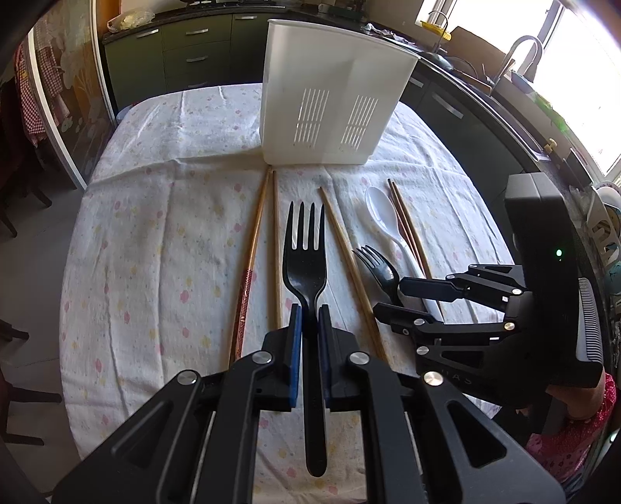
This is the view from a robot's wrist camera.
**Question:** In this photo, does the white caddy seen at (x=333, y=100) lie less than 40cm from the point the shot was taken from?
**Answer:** Yes

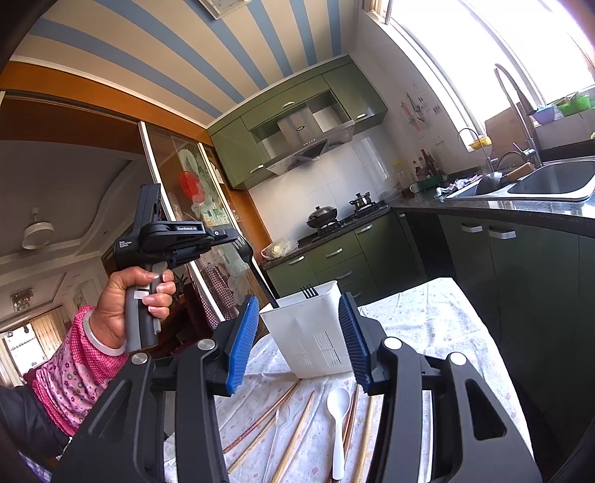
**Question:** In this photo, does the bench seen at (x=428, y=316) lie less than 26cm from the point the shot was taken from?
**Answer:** No

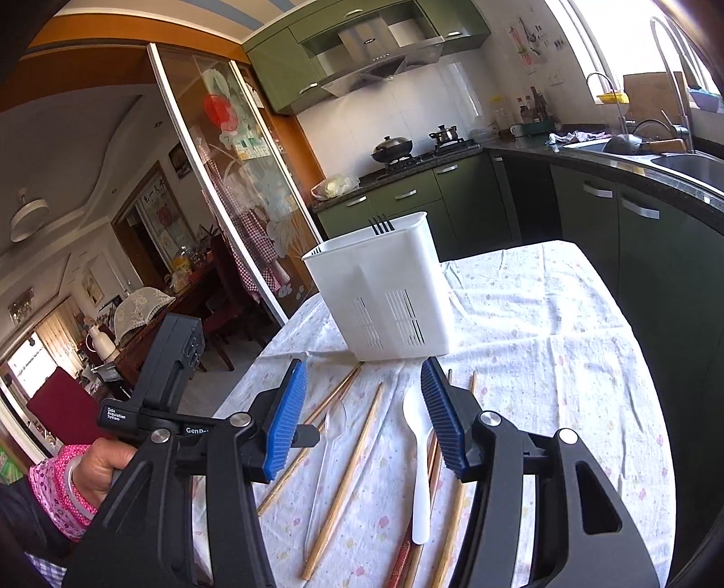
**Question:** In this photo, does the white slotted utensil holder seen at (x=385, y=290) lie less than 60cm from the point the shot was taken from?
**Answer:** Yes

